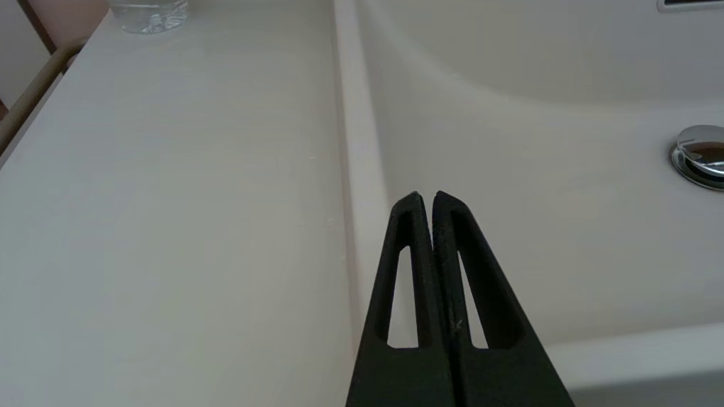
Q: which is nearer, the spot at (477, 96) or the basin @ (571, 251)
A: basin @ (571, 251)
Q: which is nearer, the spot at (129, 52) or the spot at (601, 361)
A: spot at (601, 361)
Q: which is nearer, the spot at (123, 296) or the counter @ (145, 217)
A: spot at (123, 296)
